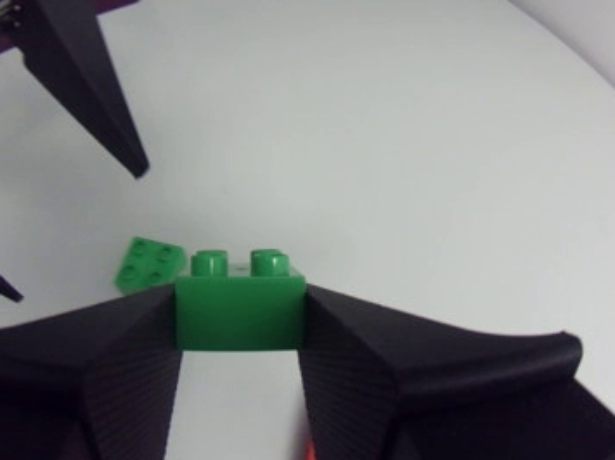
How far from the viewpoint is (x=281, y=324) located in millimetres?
94

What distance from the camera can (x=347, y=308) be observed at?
0.078m

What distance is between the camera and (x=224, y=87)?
0.314 m

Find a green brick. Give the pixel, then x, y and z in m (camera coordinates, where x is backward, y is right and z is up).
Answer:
(239,312), at (-0.092, -0.016, -0.020)

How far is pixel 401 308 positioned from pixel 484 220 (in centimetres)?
9.5

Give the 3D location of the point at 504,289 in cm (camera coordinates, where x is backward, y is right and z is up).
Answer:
(-23.4, 13.0, -4.1)

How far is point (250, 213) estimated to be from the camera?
249 millimetres

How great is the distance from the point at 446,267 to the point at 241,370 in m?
0.138

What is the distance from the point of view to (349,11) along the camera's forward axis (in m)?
0.406

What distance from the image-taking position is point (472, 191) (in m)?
0.274

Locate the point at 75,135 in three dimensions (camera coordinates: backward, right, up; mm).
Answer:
(-273, -187, 74)

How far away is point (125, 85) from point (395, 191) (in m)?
0.249

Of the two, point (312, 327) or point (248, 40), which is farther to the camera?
point (248, 40)

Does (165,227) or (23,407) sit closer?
(23,407)

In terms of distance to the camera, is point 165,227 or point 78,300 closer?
point 78,300

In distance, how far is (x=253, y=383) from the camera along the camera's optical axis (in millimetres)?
194

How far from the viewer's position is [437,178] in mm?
277

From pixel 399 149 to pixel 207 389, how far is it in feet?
0.699
